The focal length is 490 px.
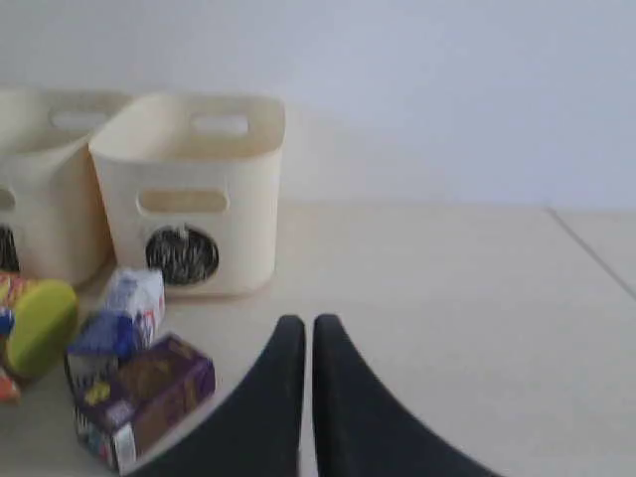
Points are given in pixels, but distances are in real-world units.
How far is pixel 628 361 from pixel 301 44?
1.570 feet

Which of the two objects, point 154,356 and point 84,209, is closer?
point 154,356

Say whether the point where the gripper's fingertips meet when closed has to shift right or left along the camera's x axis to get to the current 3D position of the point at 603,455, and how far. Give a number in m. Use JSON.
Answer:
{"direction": "right", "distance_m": 0.199}

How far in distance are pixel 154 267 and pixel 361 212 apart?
31.2cm

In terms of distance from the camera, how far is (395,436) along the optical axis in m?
0.068

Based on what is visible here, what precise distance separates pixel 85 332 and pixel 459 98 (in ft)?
1.670

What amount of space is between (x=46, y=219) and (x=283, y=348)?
1.397ft

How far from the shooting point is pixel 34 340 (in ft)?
1.252

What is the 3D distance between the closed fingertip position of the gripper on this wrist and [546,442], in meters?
0.308

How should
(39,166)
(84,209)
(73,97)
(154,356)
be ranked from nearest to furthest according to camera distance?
(154,356) → (39,166) → (84,209) → (73,97)

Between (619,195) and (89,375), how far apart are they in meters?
0.706

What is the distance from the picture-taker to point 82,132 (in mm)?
646

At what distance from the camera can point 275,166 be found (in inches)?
17.64

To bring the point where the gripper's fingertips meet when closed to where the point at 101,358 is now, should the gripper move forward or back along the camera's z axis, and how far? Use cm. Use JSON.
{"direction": "forward", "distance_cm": 23.8}

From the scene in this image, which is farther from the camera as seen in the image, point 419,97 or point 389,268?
point 419,97

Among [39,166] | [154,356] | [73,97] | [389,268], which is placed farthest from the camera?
[73,97]

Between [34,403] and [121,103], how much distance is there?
1.261 ft

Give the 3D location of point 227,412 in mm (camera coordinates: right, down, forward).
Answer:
(-14, 30, 75)

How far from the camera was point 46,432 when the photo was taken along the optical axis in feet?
1.127

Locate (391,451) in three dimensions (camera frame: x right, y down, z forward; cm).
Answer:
(1.0, 3.0, 6.4)

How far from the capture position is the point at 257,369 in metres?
0.089

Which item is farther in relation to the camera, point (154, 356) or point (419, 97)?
point (419, 97)

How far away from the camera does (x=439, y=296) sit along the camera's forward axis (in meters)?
0.506

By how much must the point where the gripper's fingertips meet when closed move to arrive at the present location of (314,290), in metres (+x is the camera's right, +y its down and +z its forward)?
(-0.002, 0.043, 0.388)

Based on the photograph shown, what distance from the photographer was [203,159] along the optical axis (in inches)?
25.87

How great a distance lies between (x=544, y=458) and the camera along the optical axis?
33.7 centimetres

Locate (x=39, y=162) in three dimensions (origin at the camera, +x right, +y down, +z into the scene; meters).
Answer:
(-0.237, -0.048, 0.423)
